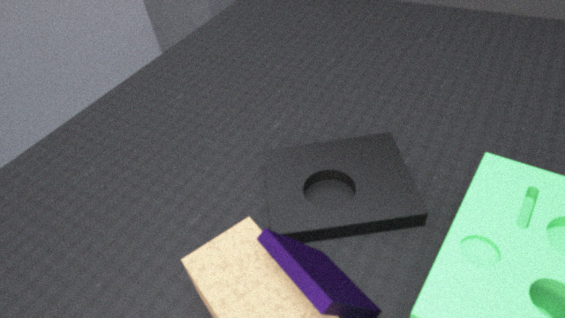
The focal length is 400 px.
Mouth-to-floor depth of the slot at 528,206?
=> Around 1cm
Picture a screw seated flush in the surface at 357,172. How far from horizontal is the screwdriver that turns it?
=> Around 90 degrees
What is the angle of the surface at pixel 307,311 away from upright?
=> Around 90 degrees
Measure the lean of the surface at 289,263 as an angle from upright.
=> Around 59 degrees
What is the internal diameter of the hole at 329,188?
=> Around 5cm
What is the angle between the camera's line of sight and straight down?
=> Around 46 degrees
